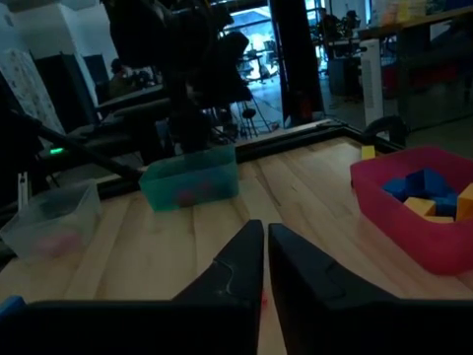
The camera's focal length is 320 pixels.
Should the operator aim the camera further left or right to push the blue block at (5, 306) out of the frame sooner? Right.
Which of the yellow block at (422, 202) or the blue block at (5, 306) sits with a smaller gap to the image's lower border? The blue block.
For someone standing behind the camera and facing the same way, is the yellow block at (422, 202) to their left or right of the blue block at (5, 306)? Right.
